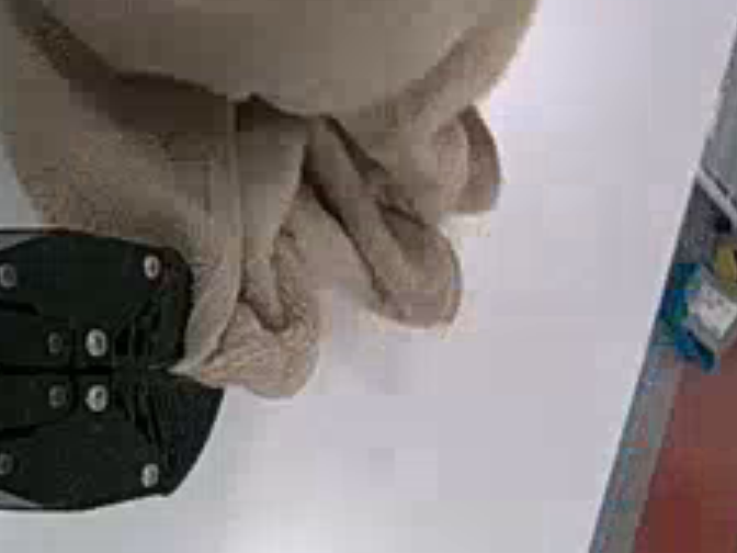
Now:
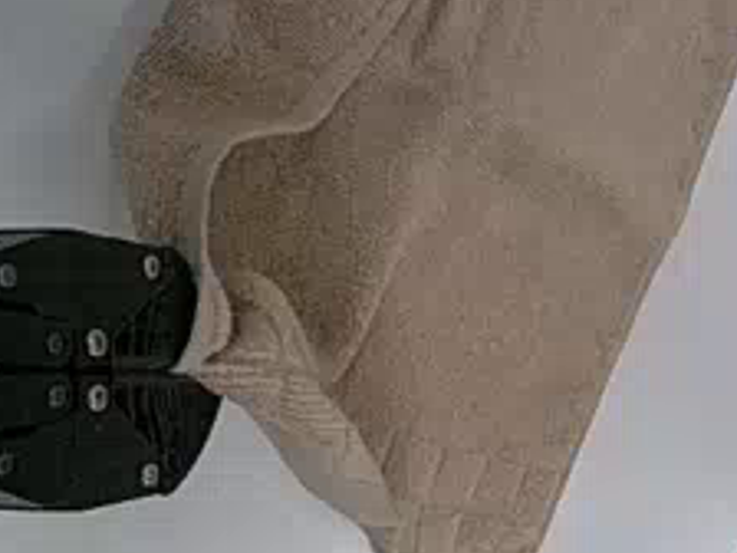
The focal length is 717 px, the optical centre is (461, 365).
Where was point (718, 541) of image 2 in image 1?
out of view
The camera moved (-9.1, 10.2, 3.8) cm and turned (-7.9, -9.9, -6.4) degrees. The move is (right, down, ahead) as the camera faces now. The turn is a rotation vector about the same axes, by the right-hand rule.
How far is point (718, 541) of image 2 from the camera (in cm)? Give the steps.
In image 1: out of view, so can't triangulate
Depth ≈ 51.0 cm
